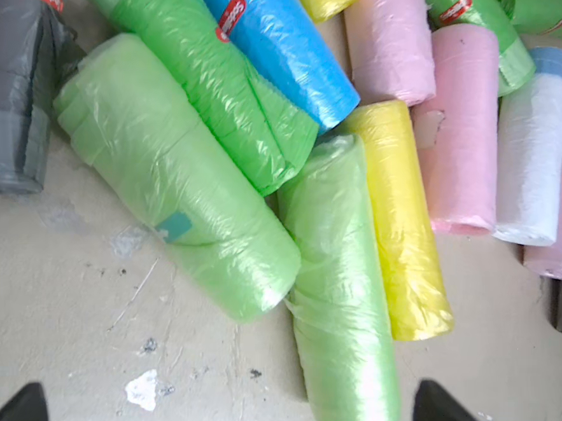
For a 12 cm opening, is the green roll seen at (128, 118) narrow enough?
(A) Yes
(B) No
Answer: (A) Yes
How far away does the green roll seen at (128, 118) sit from the point where this was shot?
(A) 18.1 cm
(B) 8.3 cm
Answer: (A) 18.1 cm
What's the camera's distance to the yellow roll seen at (421, 317)?
(A) 49.0 cm
(B) 23.8 cm
Answer: (B) 23.8 cm
How long is the green roll seen at (128, 118) please?
(A) 13.3 cm
(B) 31.7 cm
(C) 20.5 cm
Answer: (A) 13.3 cm
